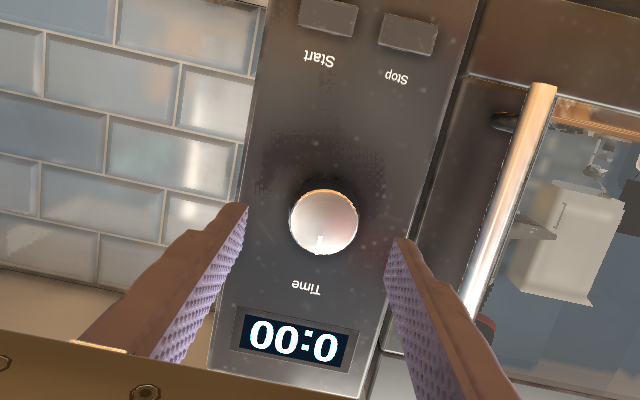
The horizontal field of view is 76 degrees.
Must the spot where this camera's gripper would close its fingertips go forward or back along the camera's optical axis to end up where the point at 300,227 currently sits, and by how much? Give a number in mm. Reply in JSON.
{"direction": "forward", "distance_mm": 24}

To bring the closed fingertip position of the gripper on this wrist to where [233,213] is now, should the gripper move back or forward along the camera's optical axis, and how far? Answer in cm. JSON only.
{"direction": "back", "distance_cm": 2.3}

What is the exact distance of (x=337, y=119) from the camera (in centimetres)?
23.6

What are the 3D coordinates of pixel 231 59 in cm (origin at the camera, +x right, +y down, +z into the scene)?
(-12.9, -20.4, 60.0)

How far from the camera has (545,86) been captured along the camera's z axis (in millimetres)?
188

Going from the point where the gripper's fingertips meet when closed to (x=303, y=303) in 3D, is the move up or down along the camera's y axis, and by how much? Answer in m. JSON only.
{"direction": "down", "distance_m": 0.046}

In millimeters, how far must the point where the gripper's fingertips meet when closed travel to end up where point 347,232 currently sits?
30

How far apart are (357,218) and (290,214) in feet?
0.123

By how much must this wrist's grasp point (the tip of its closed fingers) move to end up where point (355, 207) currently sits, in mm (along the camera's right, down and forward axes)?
(21, -17, 22)

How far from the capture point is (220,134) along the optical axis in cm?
63.2

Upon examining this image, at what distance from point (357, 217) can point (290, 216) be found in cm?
3.7

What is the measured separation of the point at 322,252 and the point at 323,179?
42 mm

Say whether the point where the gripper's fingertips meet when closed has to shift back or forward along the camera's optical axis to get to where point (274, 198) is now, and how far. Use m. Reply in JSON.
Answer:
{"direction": "forward", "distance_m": 0.043}

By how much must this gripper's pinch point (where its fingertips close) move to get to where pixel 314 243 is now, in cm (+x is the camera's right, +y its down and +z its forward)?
(-0.2, 0.3, 2.6)

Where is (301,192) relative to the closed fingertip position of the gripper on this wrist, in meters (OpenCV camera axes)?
(-0.009, -0.026, 0.026)

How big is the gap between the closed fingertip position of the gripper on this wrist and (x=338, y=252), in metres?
0.054

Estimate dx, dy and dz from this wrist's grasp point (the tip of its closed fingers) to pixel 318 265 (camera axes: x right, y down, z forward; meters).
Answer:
(0.000, 0.020, 0.054)

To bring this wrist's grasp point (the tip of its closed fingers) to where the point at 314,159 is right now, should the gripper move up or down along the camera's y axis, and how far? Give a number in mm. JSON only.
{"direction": "up", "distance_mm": 45}

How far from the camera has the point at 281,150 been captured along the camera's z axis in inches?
9.52

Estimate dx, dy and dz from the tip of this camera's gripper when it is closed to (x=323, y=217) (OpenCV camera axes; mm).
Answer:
(3, -12, 22)
